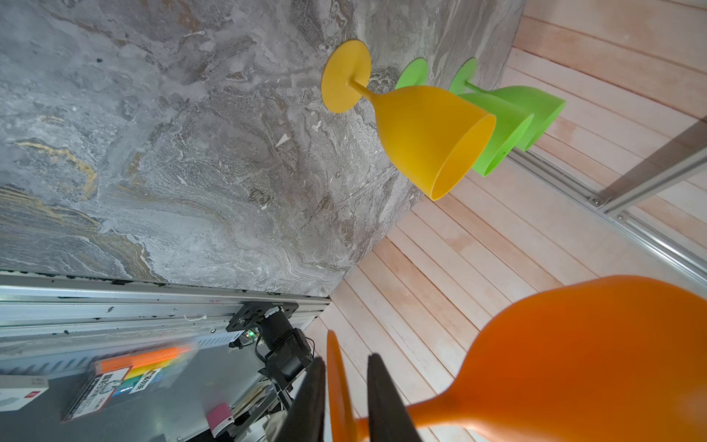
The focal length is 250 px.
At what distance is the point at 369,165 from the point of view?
44.1cm

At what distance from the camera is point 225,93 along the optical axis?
214mm

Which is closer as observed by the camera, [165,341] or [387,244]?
[165,341]

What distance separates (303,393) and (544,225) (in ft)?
2.77

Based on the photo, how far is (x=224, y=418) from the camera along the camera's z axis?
0.70 m

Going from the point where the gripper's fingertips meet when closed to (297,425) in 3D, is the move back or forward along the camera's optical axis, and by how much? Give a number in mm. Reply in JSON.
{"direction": "back", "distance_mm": 32}

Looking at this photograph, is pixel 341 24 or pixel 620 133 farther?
pixel 620 133

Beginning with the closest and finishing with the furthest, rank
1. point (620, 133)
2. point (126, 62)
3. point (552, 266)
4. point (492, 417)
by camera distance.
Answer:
1. point (492, 417)
2. point (126, 62)
3. point (620, 133)
4. point (552, 266)

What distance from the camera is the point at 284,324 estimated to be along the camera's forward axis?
52.6 cm

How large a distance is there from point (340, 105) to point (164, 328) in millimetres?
380

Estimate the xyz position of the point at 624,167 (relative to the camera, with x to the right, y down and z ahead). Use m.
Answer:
(0.621, -0.123, 0.553)

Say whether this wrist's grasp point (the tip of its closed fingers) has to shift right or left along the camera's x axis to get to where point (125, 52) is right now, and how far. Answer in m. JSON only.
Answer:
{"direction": "left", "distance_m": 0.143}

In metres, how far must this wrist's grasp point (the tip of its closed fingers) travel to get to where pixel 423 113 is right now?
0.18

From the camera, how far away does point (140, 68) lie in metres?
0.17

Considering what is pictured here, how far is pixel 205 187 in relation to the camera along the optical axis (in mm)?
258

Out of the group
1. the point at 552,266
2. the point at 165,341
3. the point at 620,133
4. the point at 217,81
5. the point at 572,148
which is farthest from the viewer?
the point at 552,266

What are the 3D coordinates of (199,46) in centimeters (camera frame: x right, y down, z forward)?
(-10.9, -12.4, 18.3)

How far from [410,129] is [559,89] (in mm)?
559

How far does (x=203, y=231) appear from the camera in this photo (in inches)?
11.54

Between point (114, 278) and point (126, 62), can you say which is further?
point (114, 278)

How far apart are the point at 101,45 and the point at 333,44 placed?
181 mm

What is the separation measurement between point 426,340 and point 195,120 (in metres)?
0.75

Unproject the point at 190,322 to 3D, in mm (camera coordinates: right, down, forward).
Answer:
(-244, 141, 386)

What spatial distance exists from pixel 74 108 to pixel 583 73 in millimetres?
743

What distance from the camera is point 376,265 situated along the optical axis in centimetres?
82.4

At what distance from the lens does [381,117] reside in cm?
23.7

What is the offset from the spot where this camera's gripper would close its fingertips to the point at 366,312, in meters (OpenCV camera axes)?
(0.062, 0.212, 0.706)
